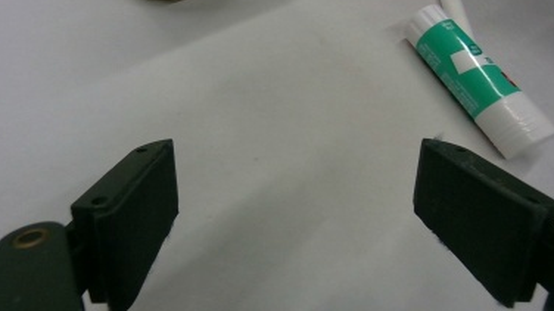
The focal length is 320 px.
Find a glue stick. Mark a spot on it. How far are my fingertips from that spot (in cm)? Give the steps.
Where the fingertips would meet: pixel (300, 152), depth ≈ 11.2 cm
Glue stick: pixel (517, 127), depth ≈ 15.5 cm
Ahead = object depth − fingertip depth = 15.5 − 11.2 = 4.3 cm
Right of the fingertips ≈ 11.1 cm
Down from the fingertips ≈ -1.0 cm
Straight-line distance = √(ahead² + right² + down²) = √(4.3² + 11.1² + (-1.0)²) = 11.9 cm
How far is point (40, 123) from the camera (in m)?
0.145
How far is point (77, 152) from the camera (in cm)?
14.0
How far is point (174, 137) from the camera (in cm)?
15.1
